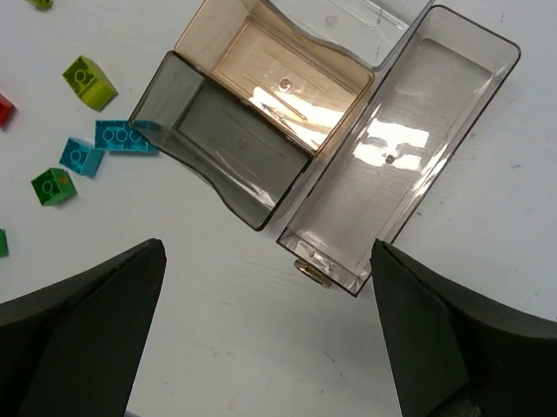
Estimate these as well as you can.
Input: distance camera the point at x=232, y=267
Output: It's about 40.0 centimetres away.
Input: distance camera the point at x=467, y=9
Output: It's about 34.2 centimetres away.
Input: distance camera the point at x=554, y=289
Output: It's about 33.1 centimetres away.
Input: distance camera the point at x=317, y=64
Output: It's about 37.4 centimetres away.
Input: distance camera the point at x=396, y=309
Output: It's about 11.8 centimetres away.
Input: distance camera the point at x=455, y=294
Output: It's about 9.3 centimetres away.
